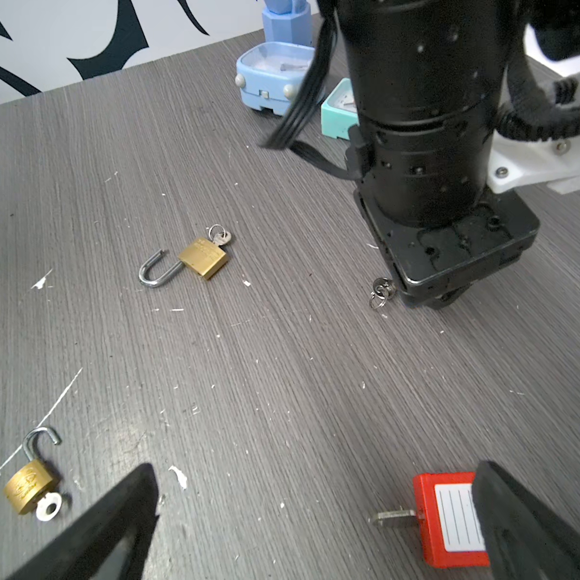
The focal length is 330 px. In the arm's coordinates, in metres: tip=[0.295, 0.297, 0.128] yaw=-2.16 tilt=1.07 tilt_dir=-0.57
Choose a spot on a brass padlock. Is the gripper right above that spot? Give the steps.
Brass padlock: at (34, 482)
Spot straight below the gripper: (324, 505)
Offset right in the image ≈ -0.173 m
Offset up in the image ≈ 0.013 m
Image right, in the arm's axes = (cos(yaw), sin(yaw)) = (cos(-2.16), sin(-2.16)) = (-0.556, -0.831)
Image up, in the arm's axes = (-sin(yaw), cos(yaw)) = (0.831, -0.556)
Move = offset right × image right + offset up × image up = -0.173 × (-0.556, -0.831) + 0.013 × (0.831, -0.556) = (0.107, 0.137) m
New position = tip + move = (0.295, 0.297) + (0.107, 0.137) = (0.402, 0.434) m
Length of the move = √(0.107² + 0.137²) = 0.174 m
Lined up (within 0.02 m)? 0.174 ≥ 0.02, so no
